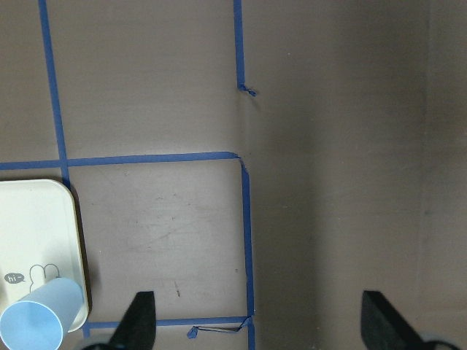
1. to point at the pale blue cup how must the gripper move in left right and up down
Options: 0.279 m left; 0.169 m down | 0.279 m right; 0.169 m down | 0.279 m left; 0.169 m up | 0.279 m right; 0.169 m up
0.279 m left; 0.169 m down
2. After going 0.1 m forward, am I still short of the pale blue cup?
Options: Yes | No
Yes
